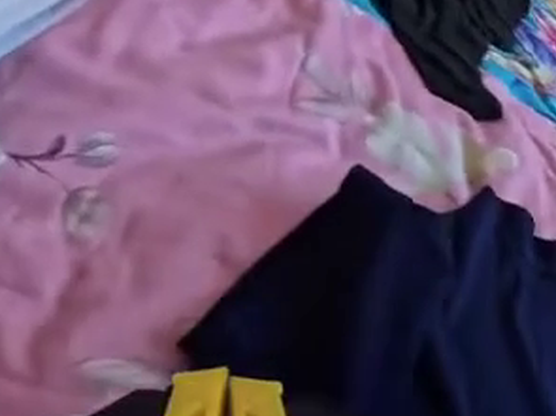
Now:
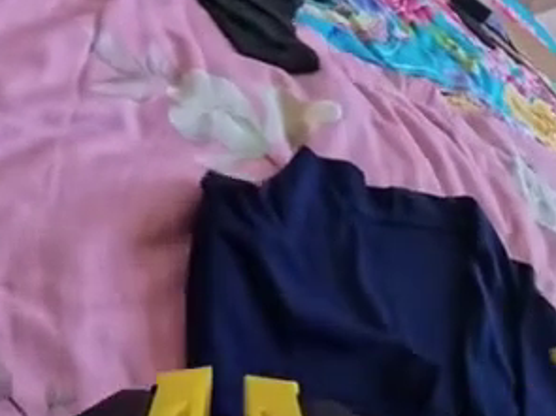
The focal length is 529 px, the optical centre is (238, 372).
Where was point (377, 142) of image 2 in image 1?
[547, 196]
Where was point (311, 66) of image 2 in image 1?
[494, 114]
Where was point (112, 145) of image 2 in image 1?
[315, 159]
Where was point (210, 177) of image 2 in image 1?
[398, 201]
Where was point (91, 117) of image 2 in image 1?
[299, 131]
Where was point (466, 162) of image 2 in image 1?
out of view
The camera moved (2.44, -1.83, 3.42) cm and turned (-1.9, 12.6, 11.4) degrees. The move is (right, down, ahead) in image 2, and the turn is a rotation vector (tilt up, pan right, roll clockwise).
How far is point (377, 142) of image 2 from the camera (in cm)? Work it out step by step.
Same point in image 1: (547, 196)
Lens distortion: too large to triangulate
Depth by eye ≈ 43.8 cm
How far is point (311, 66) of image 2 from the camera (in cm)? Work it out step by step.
Same point in image 1: (494, 114)
Lens distortion: too large to triangulate
Depth by eye ≈ 44.6 cm
